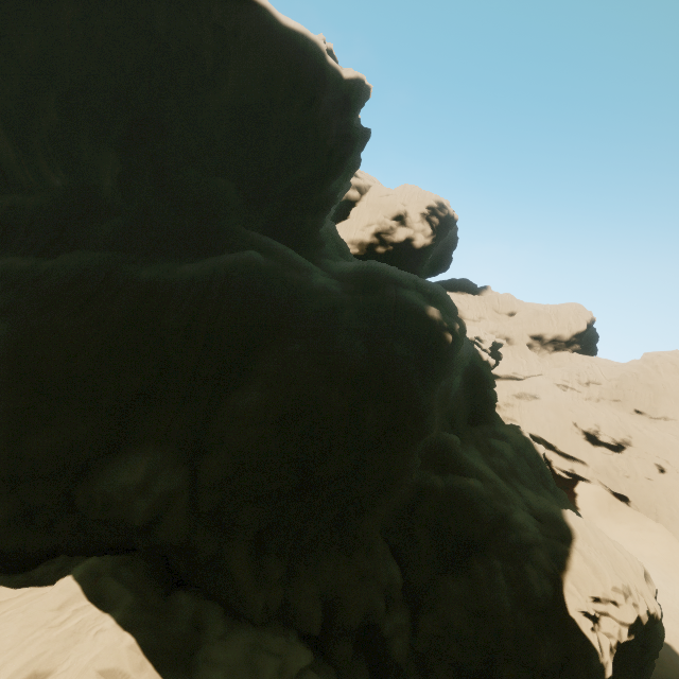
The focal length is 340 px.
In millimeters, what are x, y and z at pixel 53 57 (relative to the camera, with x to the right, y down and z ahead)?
(-16173, -15933, 19203)

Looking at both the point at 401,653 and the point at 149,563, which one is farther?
the point at 401,653

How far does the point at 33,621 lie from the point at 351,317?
19258mm

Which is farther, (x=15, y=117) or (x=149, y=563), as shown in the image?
(x=15, y=117)

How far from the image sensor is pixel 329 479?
19141mm

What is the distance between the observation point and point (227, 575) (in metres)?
17.8

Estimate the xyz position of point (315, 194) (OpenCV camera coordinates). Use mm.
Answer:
(-2235, -13557, 31781)

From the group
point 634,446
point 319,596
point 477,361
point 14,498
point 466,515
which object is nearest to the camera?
point 14,498

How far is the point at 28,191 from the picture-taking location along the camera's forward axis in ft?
77.0

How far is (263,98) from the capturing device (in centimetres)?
2719

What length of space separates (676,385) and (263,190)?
226 feet

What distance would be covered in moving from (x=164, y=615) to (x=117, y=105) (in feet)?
91.0

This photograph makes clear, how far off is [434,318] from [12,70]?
28.8 m

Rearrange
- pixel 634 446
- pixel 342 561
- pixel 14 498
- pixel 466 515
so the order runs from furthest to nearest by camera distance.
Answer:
pixel 634 446
pixel 466 515
pixel 342 561
pixel 14 498

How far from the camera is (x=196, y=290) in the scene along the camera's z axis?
22.9 m

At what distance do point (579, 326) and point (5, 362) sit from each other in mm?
91409

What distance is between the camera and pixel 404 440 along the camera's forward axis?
1995 centimetres

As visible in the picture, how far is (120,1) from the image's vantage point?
1919 centimetres

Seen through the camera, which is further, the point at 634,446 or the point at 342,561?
the point at 634,446

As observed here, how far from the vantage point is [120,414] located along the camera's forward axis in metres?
19.8

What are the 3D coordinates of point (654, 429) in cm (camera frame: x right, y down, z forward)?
(4780, 1362, 5159)

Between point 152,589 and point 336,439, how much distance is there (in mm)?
10879

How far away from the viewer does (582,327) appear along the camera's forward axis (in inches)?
2980
